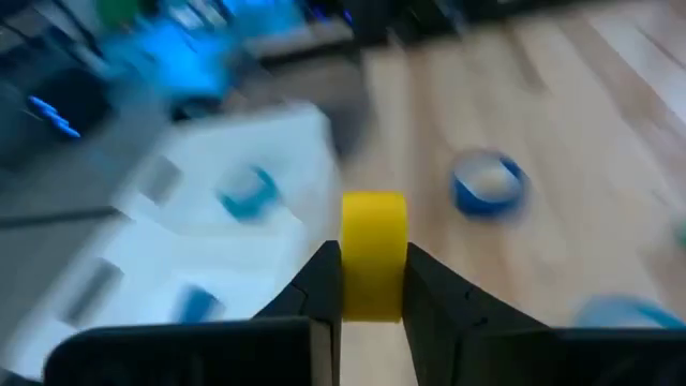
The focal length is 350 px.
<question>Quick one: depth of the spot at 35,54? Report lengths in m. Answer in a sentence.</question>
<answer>Looking through the camera, the spot at 35,54 is about 2.977 meters away.</answer>
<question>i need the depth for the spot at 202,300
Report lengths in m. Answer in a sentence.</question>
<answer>From the viewpoint of this photo, the spot at 202,300 is 0.310 meters away.</answer>
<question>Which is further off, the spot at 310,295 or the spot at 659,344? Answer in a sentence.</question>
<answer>Given the spot at 310,295 and the spot at 659,344, the farther one from the lens is the spot at 310,295.</answer>
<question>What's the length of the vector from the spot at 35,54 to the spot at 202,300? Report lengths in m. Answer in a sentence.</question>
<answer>From the spot at 35,54 to the spot at 202,300 it is 3.921 meters.</answer>
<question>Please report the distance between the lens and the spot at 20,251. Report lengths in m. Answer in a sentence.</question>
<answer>The spot at 20,251 has a depth from the camera of 2.041 meters.</answer>
